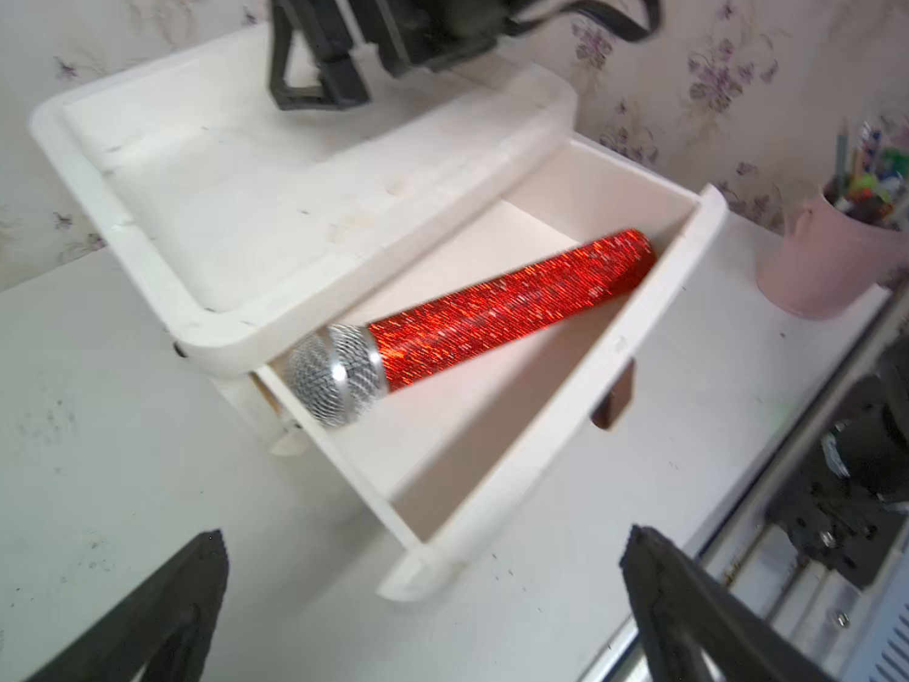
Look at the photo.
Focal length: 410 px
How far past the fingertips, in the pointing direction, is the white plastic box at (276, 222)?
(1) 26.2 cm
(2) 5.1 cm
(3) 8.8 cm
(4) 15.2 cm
4
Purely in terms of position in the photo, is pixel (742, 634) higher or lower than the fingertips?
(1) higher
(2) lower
2
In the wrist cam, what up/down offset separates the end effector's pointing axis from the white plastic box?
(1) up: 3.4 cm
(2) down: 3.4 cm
1
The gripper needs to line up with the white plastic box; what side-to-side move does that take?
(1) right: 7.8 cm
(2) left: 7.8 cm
2
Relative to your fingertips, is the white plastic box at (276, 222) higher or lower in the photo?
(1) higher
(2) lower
1
